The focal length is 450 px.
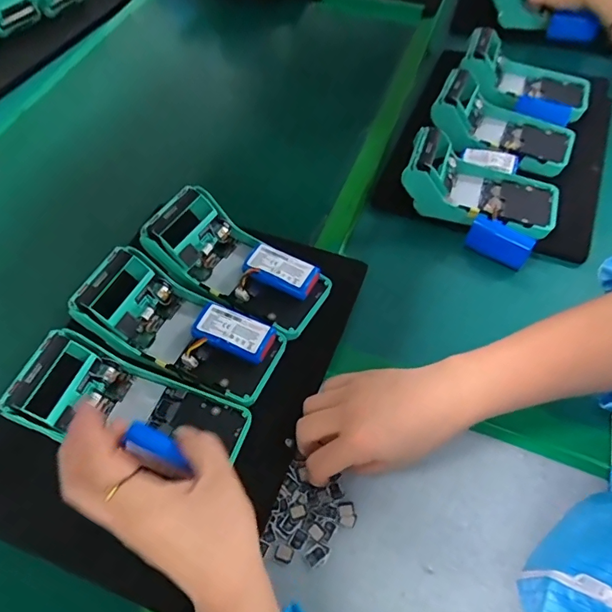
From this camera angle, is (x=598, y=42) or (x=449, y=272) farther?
(x=598, y=42)

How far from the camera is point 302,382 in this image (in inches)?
15.46

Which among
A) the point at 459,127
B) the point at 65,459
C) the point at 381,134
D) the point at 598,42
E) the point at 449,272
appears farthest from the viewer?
the point at 598,42

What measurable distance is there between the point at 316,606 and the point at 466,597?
11.3 cm

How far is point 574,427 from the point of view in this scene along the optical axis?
1.266 feet

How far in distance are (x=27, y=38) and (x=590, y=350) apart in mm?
907

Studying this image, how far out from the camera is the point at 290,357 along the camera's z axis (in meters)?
0.40

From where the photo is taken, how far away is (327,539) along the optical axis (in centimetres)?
33.6

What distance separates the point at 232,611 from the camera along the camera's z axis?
0.816ft

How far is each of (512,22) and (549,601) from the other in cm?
81.8

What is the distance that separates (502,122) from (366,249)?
270mm

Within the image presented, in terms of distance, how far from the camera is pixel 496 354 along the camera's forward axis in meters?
0.34

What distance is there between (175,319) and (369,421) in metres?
0.21

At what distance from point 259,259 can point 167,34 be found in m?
0.60

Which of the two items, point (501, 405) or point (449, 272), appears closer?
point (501, 405)

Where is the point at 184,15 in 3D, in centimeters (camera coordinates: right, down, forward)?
(-20.8, -49.5, 82.2)

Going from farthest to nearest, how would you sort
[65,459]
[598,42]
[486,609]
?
[598,42] > [486,609] > [65,459]

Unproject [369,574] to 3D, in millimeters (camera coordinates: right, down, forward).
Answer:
(49, 206, 324)

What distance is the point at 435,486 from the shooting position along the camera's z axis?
36.0 centimetres

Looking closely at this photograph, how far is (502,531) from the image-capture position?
1.116 ft

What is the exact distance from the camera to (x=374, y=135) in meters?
0.61

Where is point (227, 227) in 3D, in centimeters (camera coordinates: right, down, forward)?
(-7.7, -7.6, 45.2)

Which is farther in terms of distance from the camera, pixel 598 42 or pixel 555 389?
pixel 598 42
